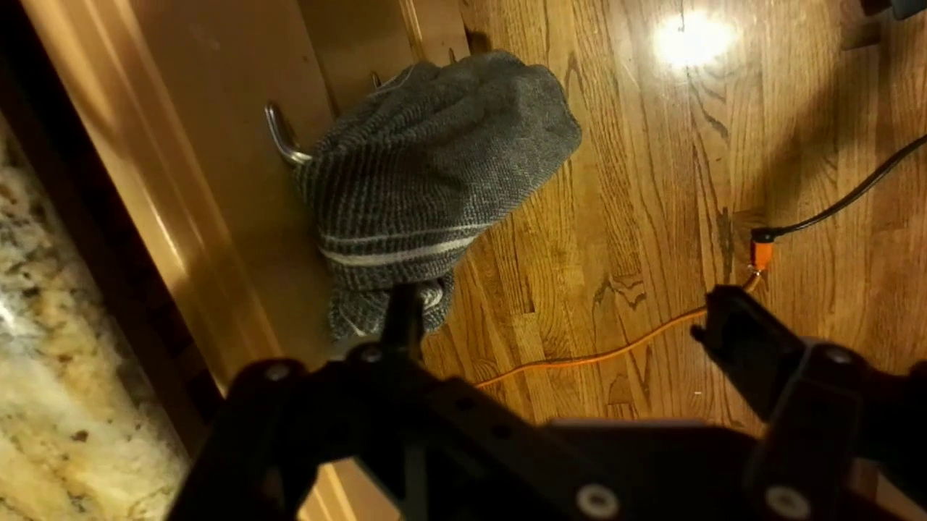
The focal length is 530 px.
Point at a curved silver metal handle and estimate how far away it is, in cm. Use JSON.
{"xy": [294, 156], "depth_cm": 22.4}
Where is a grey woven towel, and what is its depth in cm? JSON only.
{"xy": [461, 134], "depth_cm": 31.5}
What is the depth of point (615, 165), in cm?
100.2
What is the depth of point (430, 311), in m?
0.266
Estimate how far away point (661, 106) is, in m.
0.945
